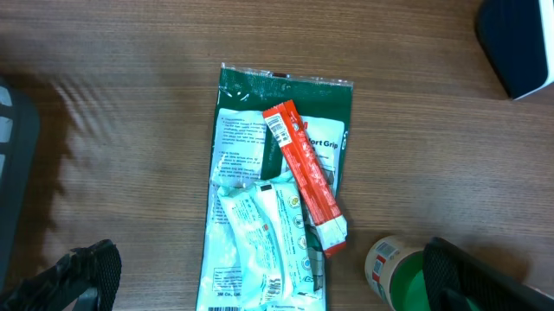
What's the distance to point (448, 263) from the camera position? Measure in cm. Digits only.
8.0
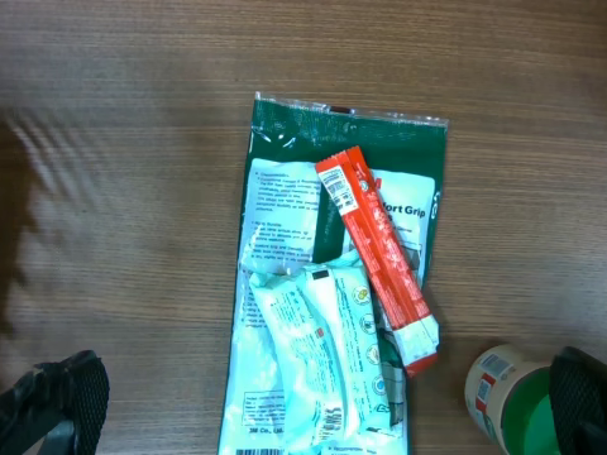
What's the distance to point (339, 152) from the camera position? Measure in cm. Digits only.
28.8
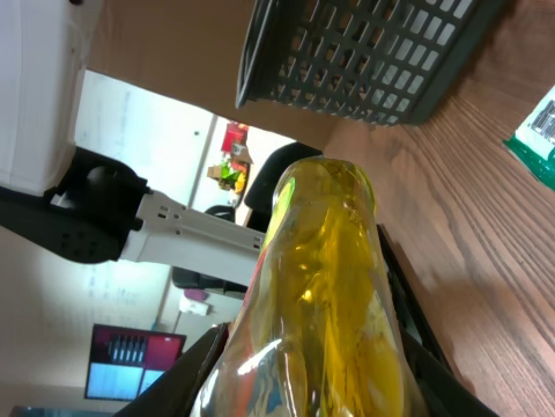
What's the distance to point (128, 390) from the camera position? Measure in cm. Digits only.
166.2
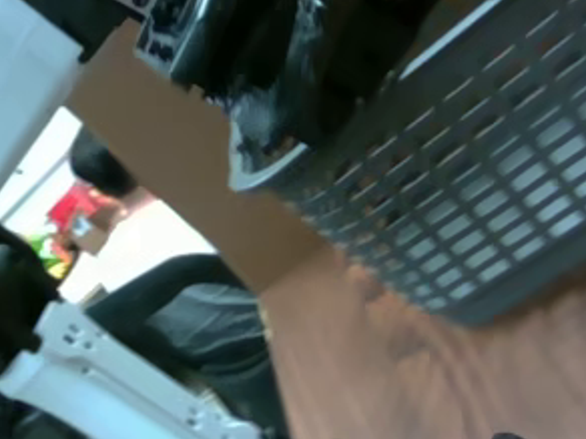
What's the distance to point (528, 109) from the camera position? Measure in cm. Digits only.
56.3
